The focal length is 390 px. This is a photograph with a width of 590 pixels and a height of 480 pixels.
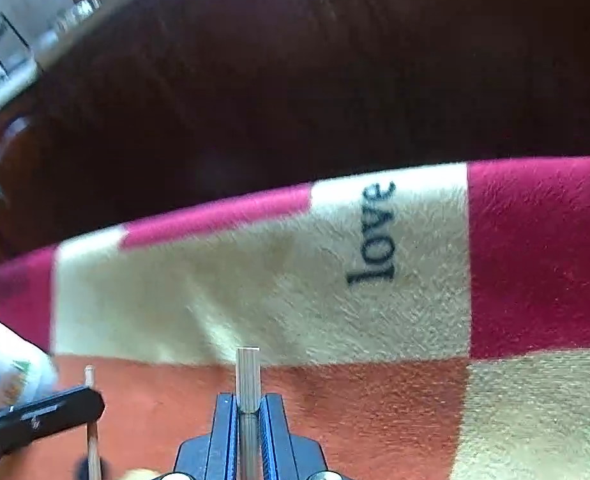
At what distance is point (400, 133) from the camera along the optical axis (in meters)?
0.894

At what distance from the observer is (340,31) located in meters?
0.743

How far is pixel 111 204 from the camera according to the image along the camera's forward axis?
3.773ft

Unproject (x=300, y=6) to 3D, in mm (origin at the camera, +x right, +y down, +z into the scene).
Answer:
(28, -488, 717)

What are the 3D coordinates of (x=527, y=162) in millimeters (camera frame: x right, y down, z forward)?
(120, -44, 176)

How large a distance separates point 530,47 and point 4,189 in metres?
1.256

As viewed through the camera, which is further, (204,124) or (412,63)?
(204,124)

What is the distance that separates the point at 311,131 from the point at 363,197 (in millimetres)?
788

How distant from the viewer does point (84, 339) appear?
0.292 meters

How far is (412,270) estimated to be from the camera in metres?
0.187

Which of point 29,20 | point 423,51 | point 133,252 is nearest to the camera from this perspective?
point 133,252

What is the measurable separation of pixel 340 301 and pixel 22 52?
5.449ft

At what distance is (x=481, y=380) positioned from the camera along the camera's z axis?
0.157m

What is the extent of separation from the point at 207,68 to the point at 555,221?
881mm

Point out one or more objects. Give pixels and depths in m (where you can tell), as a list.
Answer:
- fleece blanket [587,262]
- pale chopstick [248,377]: 0.113 m

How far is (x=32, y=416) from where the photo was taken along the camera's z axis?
0.466ft

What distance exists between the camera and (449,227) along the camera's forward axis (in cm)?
18.3

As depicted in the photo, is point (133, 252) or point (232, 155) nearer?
point (133, 252)
